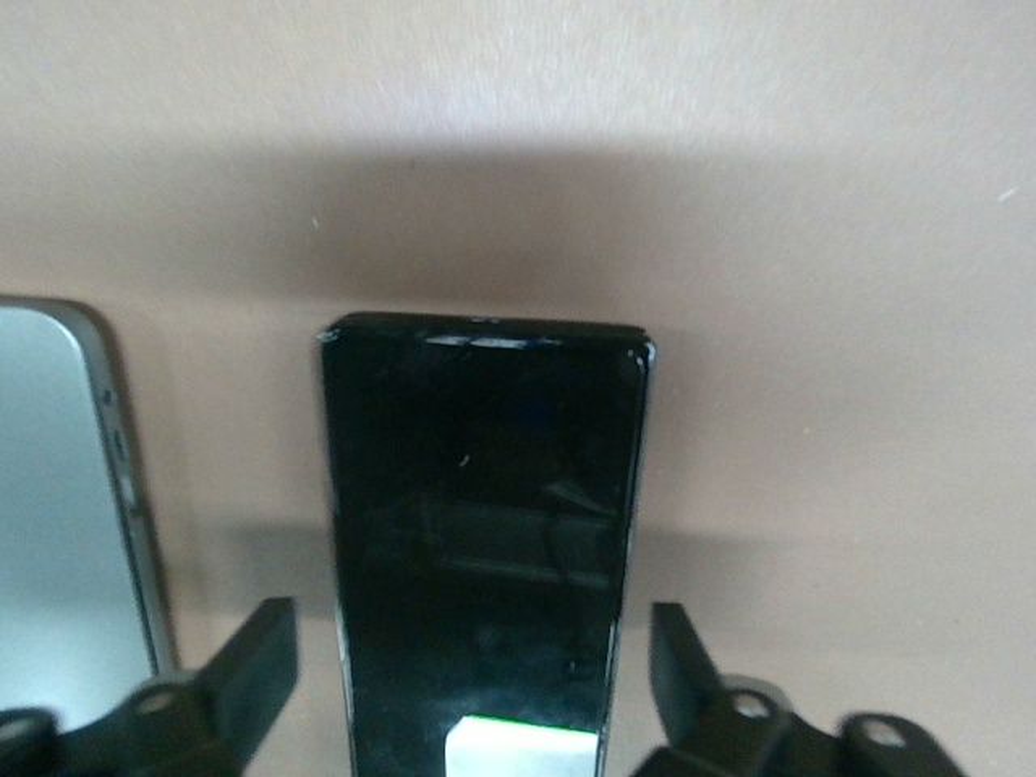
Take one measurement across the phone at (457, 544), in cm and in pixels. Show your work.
True size ≈ 6.8 cm
Opposite edges: (334, 544), (630, 544)
Size in pixels = 630 - 334 = 296 px
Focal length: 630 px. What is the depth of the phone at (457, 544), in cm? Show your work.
Distance = focal length × true size / size in pixels = 630 × 6.8 / 296 = 14.5 cm
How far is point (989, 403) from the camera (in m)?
0.142
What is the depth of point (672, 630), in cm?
13.2
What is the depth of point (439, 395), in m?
0.129
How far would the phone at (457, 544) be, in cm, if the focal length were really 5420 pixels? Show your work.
Distance = focal length × true size / size in pixels = 5420 × 6.8 / 296 = 124.5 cm
